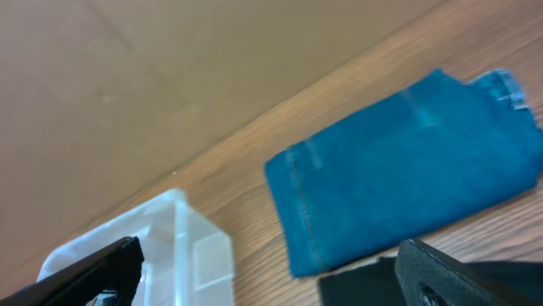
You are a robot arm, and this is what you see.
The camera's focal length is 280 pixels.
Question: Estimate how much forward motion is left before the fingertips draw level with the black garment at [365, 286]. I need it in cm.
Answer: 13.2

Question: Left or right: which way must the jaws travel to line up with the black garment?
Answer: right

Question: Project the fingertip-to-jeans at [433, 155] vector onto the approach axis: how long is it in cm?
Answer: 20.6

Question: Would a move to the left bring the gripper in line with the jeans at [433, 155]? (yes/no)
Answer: No.

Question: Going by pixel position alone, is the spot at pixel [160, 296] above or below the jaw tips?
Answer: Below.

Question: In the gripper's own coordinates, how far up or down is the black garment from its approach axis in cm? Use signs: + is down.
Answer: 17.6

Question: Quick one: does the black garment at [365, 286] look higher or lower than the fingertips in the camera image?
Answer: Lower.

